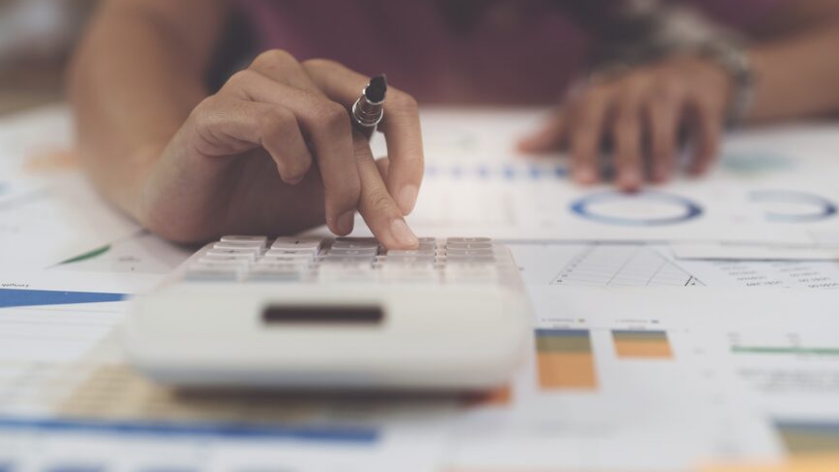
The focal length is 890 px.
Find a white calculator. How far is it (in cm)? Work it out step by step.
Location: (334, 316)
Edges: (126, 321), (527, 310)
Apparent size = √((527 − 126)² + (321 − 310)²) = 401 px
Real size ≈ 10.5 cm
Depth = focal length × real size / apparent size = 890 × 10.5 / 401 = 23.3 cm
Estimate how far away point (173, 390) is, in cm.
23.8
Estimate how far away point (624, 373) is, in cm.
24.9
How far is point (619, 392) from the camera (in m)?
0.24
